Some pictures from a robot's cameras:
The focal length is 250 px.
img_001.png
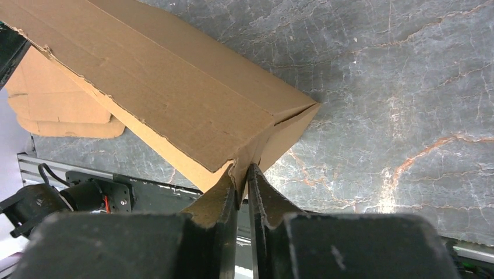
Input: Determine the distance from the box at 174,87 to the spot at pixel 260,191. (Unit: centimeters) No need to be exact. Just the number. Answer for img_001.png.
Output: 8
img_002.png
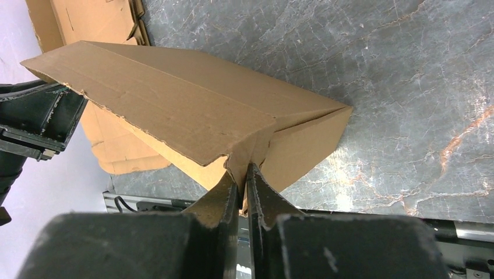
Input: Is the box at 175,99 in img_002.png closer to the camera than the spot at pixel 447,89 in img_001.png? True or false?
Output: true
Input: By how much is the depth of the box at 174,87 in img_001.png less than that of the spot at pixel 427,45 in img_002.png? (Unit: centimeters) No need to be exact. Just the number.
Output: 10
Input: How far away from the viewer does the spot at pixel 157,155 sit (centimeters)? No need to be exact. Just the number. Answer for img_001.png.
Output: 44
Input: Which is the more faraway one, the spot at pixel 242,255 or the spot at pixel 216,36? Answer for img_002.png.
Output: spot at pixel 242,255
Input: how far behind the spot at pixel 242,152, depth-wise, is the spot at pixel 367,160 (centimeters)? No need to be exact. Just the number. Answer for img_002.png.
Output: 17
